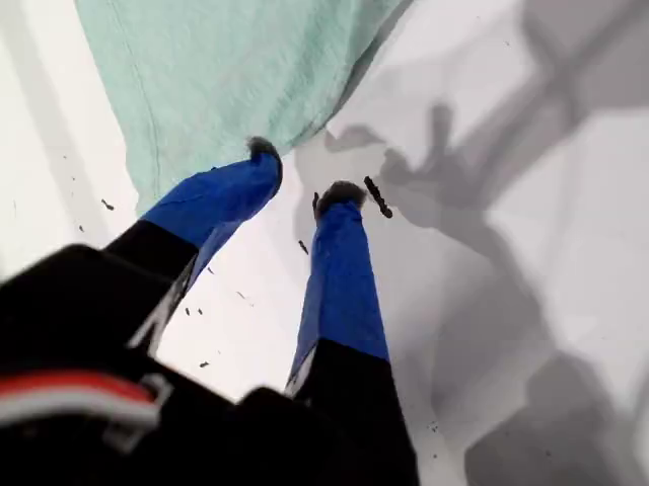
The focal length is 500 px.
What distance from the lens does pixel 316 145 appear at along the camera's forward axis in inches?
7.94

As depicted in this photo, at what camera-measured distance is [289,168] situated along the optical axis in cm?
21.2
